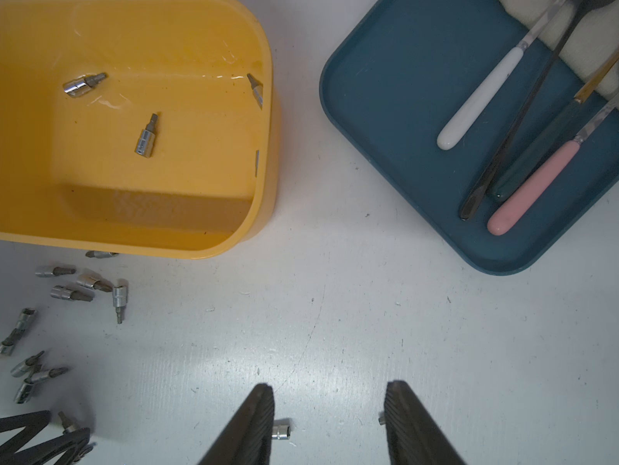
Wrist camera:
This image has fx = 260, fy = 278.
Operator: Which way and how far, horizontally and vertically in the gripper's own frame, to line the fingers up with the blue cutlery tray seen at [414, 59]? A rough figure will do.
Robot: 9 centimeters right, 12 centimeters up
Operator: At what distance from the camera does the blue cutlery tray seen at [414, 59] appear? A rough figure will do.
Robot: Approximately 22 centimeters
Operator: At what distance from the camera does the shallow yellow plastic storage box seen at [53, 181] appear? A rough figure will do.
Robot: Approximately 25 centimeters
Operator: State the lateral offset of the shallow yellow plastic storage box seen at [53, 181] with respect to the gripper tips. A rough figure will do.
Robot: 25 centimeters left
